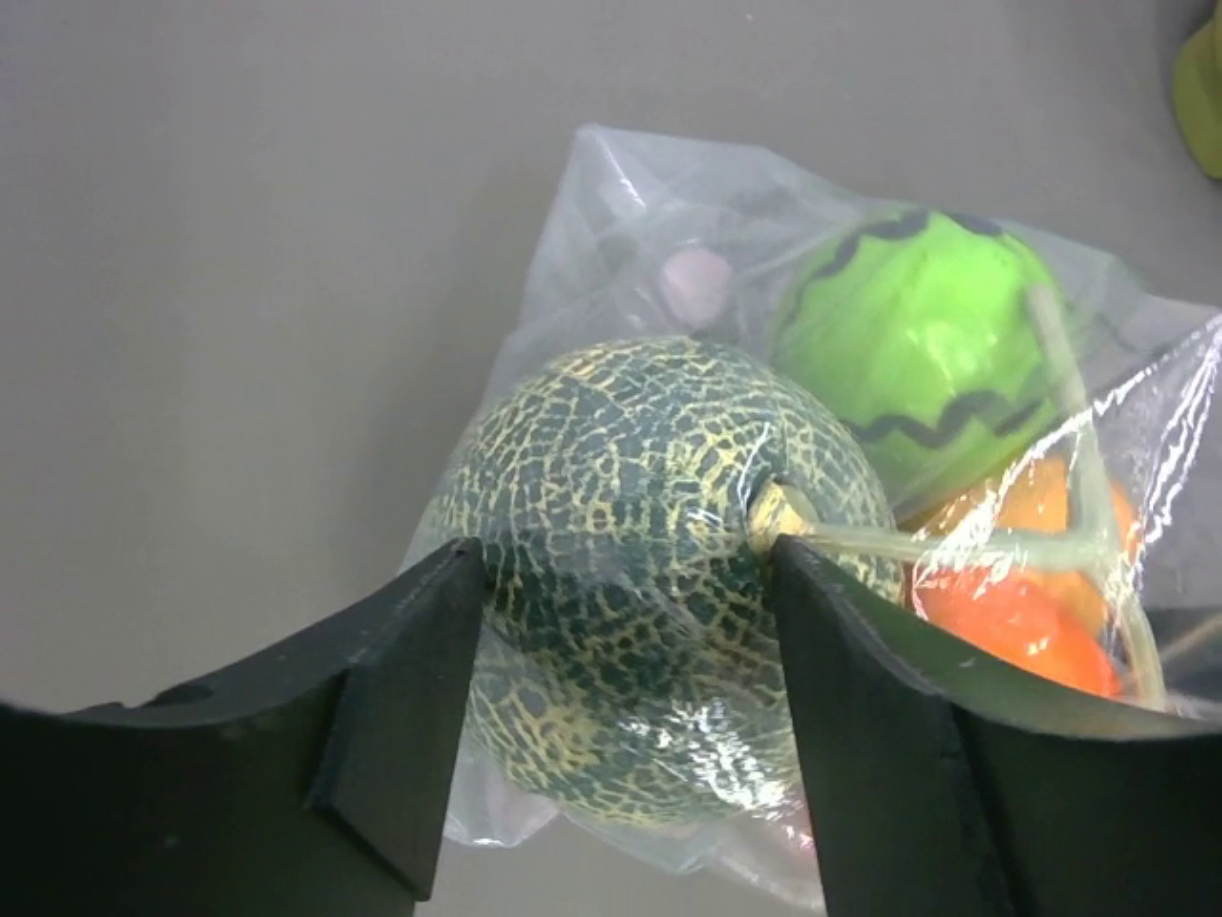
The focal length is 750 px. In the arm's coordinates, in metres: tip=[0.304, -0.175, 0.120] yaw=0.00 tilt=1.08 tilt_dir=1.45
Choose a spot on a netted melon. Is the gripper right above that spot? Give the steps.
Netted melon: pixel (631, 449)
Spot straight below the gripper: (625, 555)
Error right in the picture ≈ -0.001 m
Error up in the picture ≈ 0.019 m
Picture right, in the arm's axes = (cos(yaw), sin(yaw)) = (cos(0.00), sin(0.00)) = (1.000, 0.000)
Picture up, in the arm's axes = (-sin(yaw), cos(yaw)) = (0.000, 1.000)
Move = error right * picture right + error up * picture up = -0.001 * (1.000, 0.000) + 0.019 * (0.000, 1.000) = (-0.001, 0.019) m
New position = tip + move = (0.304, -0.175) + (-0.001, 0.019) = (0.303, -0.156) m
Distance to move = sqrt((-0.001)^2 + 0.019^2) = 0.019 m
Lined up (within 0.02 m)? 0.019 < 0.02, so yes
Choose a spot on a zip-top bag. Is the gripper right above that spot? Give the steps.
Zip-top bag: pixel (611, 191)
Spot straight below the gripper: (625, 555)
Error right in the picture ≈ 0.015 m
Error up in the picture ≈ 0.142 m
Picture right, in the arm's axes = (cos(yaw), sin(yaw)) = (cos(0.00), sin(0.00)) = (1.000, 0.000)
Picture up, in the arm's axes = (-sin(yaw), cos(yaw)) = (0.000, 1.000)
Move = error right * picture right + error up * picture up = 0.015 * (1.000, 0.000) + 0.142 * (0.000, 1.000) = (0.015, 0.142) m
New position = tip + move = (0.304, -0.175) + (0.015, 0.142) = (0.319, -0.033) m
Distance to move = sqrt(0.015^2 + 0.142^2) = 0.143 m
Lined up (within 0.02 m)? 0.143 >= 0.02, so no
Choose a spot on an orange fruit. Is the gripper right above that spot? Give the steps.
Orange fruit: pixel (1022, 621)
Spot straight below the gripper: (625, 555)
Error right in the picture ≈ 0.104 m
Error up in the picture ≈ -0.014 m
Picture right, in the arm's axes = (cos(yaw), sin(yaw)) = (cos(0.00), sin(0.00)) = (1.000, 0.000)
Picture up, in the arm's axes = (-sin(yaw), cos(yaw)) = (0.000, 1.000)
Move = error right * picture right + error up * picture up = 0.104 * (1.000, 0.000) + (-0.014) * (0.000, 1.000) = (0.104, -0.014) m
New position = tip + move = (0.304, -0.175) + (0.104, -0.014) = (0.408, -0.189) m
Distance to move = sqrt(0.104^2 + (-0.014)^2) = 0.105 m
Lined up (within 0.02 m)? 0.105 >= 0.02, so no
